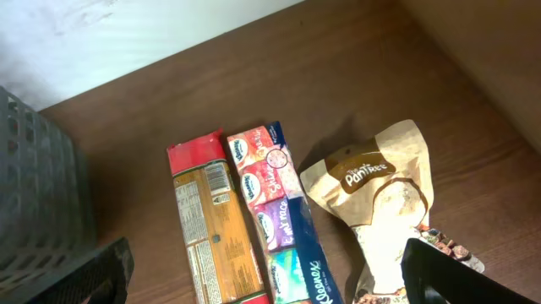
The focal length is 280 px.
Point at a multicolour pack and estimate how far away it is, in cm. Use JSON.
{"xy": [301, 279], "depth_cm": 28.0}
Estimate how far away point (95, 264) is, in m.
0.076
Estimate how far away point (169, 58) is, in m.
0.532
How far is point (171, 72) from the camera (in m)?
0.517
